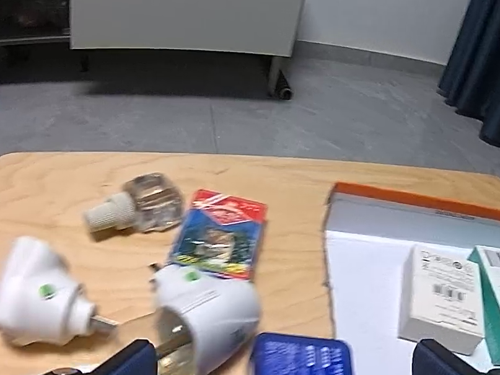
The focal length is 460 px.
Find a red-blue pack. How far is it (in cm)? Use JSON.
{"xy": [220, 232], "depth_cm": 33.5}
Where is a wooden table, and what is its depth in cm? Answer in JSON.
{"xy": [52, 188], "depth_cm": 36.2}
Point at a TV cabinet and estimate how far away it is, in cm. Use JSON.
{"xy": [189, 9], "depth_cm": 104.9}
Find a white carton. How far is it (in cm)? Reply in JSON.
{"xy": [440, 297], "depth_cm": 31.3}
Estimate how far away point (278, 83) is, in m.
1.402
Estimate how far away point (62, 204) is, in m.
0.351
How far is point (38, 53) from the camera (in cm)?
134.2
